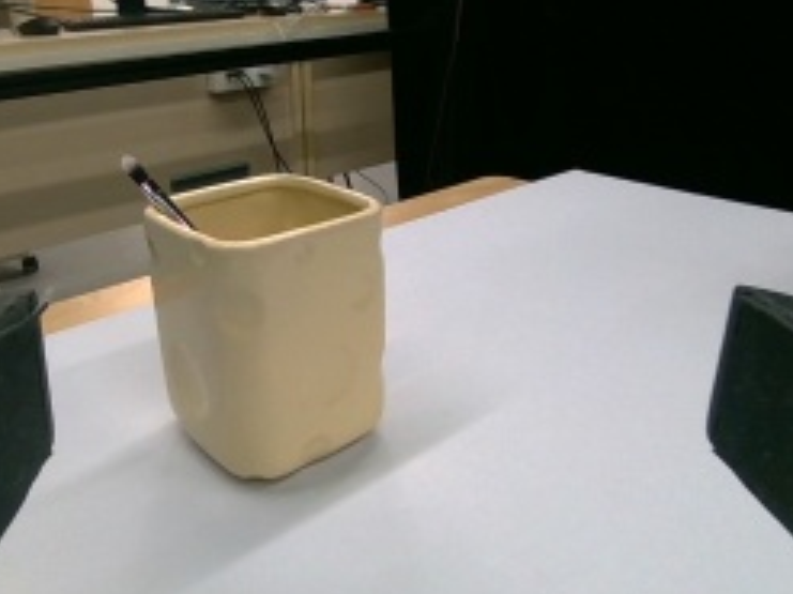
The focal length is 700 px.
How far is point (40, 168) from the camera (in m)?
1.443
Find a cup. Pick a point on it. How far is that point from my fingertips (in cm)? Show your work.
Where the fingertips would meet: at (362, 319), depth ≈ 11.4 cm
Cup: at (264, 322), depth ≈ 26.1 cm
Forward = object depth - fingertip depth = 26.1 - 11.4 = 14.7 cm
Right of the fingertips ≈ -2.4 cm
Down from the fingertips ≈ 1.1 cm
Total distance = √(forward² + right² + down²) = √(14.7² + (-2.4)² + 1.1²) = 14.9 cm
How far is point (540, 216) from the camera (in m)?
0.596
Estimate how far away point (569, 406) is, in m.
0.335
